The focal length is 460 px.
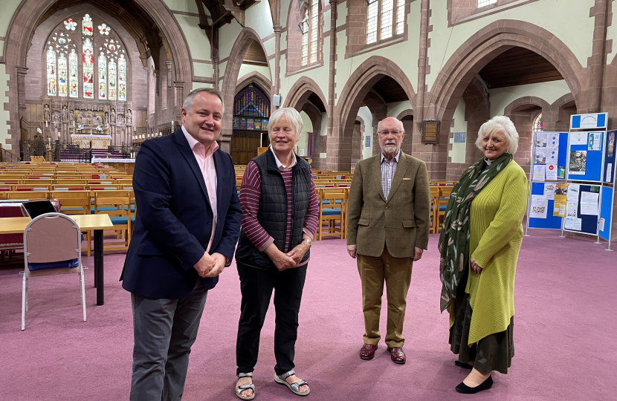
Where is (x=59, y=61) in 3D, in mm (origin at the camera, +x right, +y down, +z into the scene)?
(-15665, -8755, 29016)

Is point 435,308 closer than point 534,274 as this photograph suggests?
Yes

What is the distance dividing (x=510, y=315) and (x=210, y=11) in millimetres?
21081

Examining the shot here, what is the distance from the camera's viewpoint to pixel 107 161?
1912 cm

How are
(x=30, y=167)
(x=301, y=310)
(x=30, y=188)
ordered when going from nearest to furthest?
1. (x=301, y=310)
2. (x=30, y=188)
3. (x=30, y=167)

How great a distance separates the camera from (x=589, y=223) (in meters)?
7.23

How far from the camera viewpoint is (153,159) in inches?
67.4

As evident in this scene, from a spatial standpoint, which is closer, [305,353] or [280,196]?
[280,196]

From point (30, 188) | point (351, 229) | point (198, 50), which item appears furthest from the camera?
point (198, 50)

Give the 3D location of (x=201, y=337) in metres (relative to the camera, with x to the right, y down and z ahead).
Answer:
(-0.74, 0.94, 3.18)

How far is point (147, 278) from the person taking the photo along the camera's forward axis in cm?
173

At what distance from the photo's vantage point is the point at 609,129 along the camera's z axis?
6.98 m

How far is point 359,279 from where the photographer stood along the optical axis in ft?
15.7

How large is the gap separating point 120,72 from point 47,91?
457 centimetres

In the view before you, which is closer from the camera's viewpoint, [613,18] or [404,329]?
[404,329]

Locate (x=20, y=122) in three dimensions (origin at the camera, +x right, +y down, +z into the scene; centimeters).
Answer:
(-1155, -314, 1852)

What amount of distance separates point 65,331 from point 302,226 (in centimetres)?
200

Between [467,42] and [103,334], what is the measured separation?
8.80 metres

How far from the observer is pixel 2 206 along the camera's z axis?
4.49 meters

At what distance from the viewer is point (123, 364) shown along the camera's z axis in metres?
2.74

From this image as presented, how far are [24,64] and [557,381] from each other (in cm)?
2085

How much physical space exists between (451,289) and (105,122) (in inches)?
1230

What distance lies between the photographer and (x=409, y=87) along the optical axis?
1102 cm
